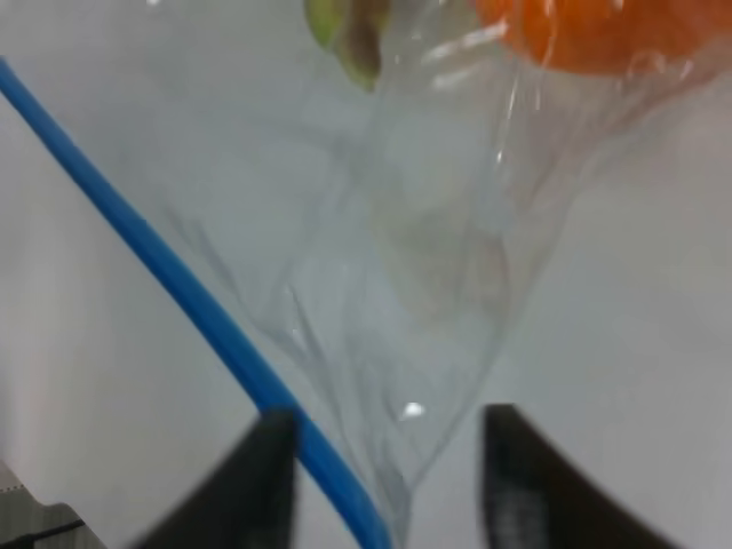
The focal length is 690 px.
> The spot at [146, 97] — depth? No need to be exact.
16 in
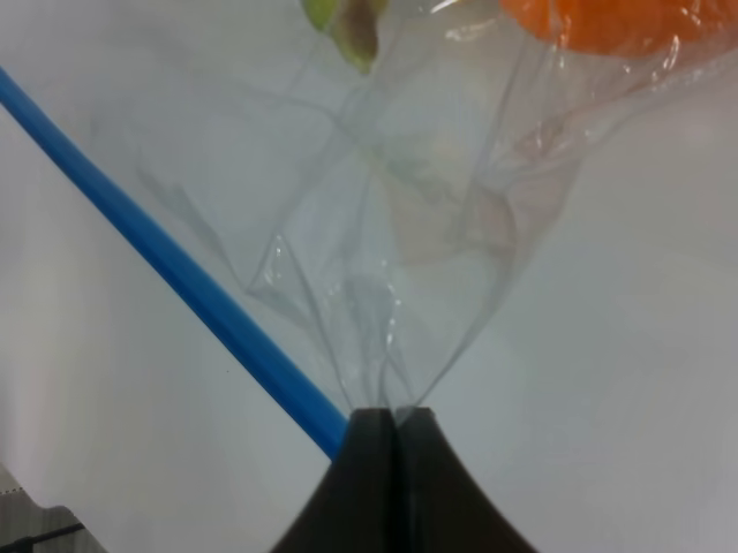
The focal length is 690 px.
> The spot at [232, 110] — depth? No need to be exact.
14 in
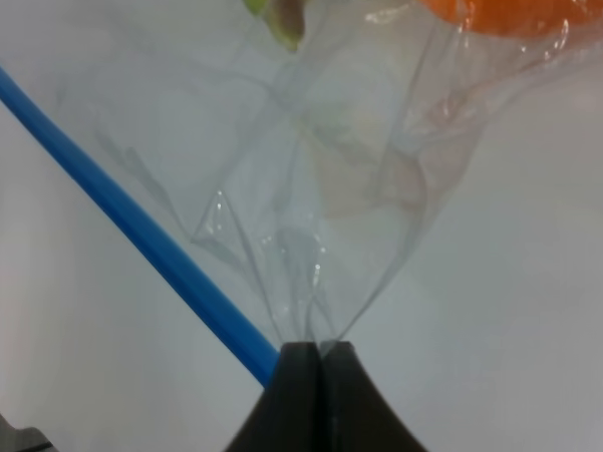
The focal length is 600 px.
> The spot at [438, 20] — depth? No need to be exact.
10 in
